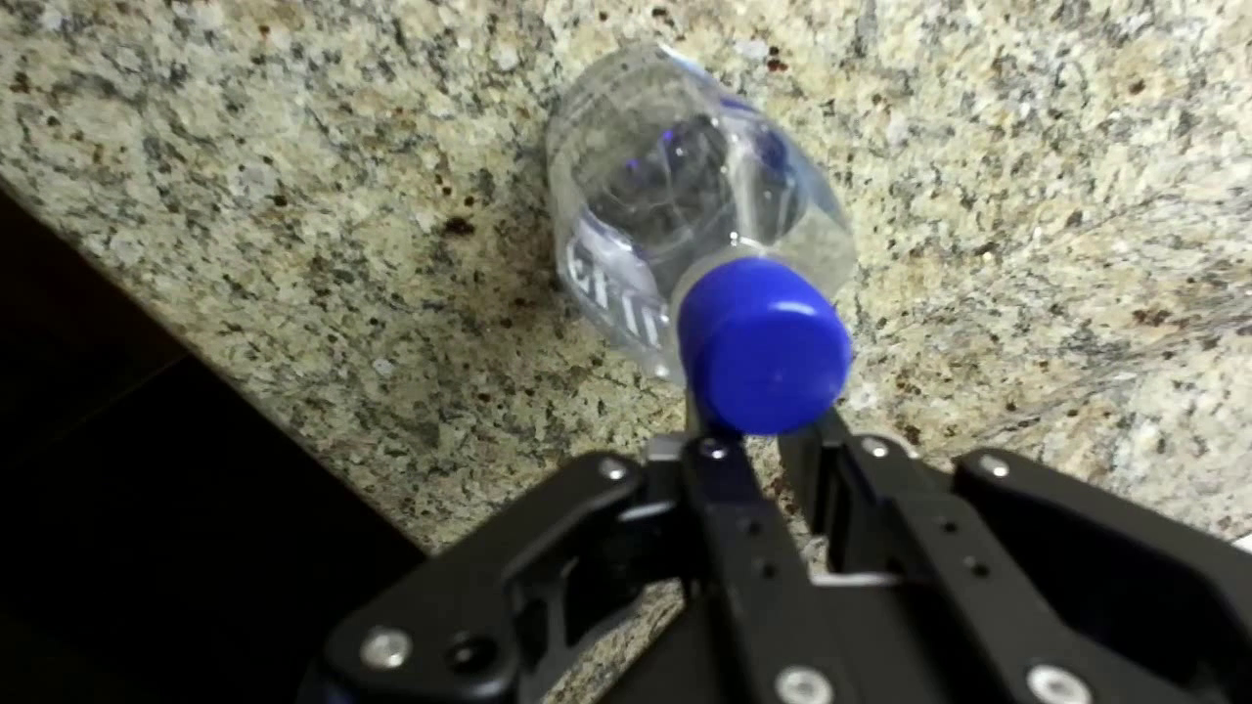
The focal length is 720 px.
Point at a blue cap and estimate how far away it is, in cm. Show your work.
Location: (778, 371)
Edge pixels: (726, 265), (799, 427)
Size in pixels = √((799 - 726)² + (427 - 265)²) = 178 px
True size ≈ 3.3 cm
Depth = focal length × true size / size in pixels = 720 × 3.3 / 178 = 13.3 cm
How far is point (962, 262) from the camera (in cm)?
33.2
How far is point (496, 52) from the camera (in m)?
0.260
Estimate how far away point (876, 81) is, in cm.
28.3
